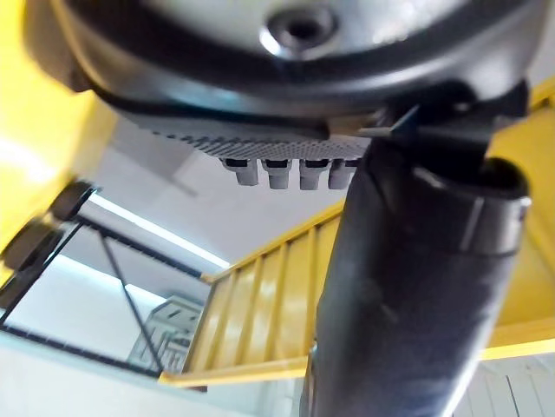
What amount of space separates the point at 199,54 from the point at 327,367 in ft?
0.241

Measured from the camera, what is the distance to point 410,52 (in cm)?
4.1

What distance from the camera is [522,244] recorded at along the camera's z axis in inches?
12.76

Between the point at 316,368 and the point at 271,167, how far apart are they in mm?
84

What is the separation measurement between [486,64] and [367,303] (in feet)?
0.154

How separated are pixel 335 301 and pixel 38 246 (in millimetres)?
831

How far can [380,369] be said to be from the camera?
0.187ft

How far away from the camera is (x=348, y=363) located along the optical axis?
62 mm

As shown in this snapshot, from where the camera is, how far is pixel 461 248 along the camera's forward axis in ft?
0.150

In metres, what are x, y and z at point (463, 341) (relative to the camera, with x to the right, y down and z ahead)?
(0.032, 0.021, 0.050)

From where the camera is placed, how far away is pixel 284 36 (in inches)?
1.64

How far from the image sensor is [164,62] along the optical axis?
4.4 centimetres

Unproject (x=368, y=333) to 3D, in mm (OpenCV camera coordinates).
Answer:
(17, 22, 57)

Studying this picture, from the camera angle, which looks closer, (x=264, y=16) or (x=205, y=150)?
(x=264, y=16)

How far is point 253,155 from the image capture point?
83 millimetres

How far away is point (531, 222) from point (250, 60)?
413 millimetres

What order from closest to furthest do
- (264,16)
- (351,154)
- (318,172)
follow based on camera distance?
(264,16)
(351,154)
(318,172)

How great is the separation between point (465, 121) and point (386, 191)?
0.059 feet

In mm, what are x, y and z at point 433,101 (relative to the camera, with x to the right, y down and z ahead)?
(25, -23, 46)

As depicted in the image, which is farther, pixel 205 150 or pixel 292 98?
pixel 205 150

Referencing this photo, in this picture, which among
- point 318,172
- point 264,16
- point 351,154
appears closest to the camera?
point 264,16

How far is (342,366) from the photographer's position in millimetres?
63
